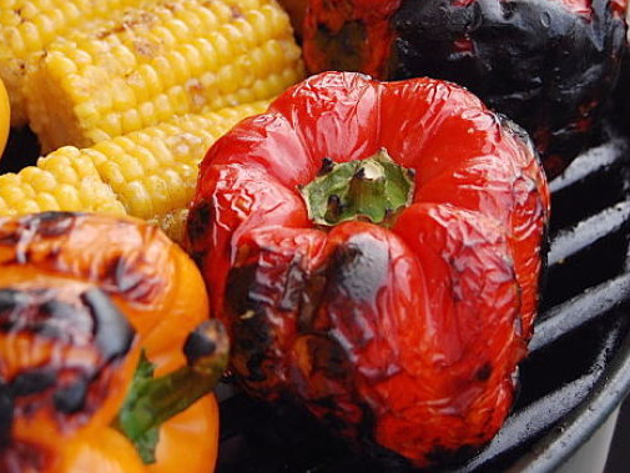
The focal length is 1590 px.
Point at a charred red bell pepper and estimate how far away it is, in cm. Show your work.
Position in the image: (374, 256)
Opposite edges: (300, 84), (460, 447)
Size in pixels = √((460 - 300)² + (447 - 84)²) = 397 px
Actual size ≈ 9.2 cm
Distance from the camera = focal length × actual size / size in pixels = 1590 × 9.2 / 397 = 36.8 cm
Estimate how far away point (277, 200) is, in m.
0.380
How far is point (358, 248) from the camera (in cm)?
36.0
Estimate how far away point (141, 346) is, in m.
0.347
